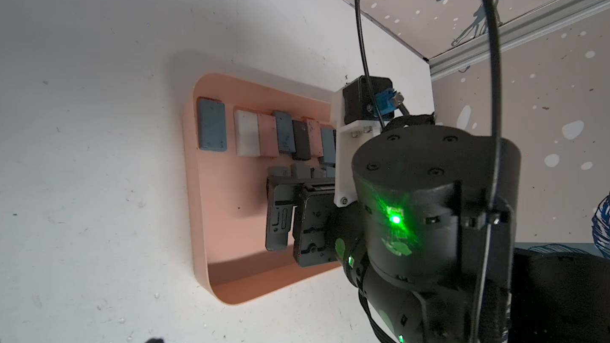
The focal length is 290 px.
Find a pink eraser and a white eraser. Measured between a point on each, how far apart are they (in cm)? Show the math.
Pink eraser: pixel (313, 127), depth ≈ 36.9 cm
White eraser: pixel (245, 119), depth ≈ 29.9 cm
Gap across the image ≈ 7.4 cm
Depth gap = 36.9 − 29.9 = 7.0 cm
Total distance = √(gap across the image² + depth gap²) = √(7.4² + 7.0²) = 10.2 cm
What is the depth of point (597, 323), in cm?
12.3
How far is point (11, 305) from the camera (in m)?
0.18
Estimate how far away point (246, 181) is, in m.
0.30
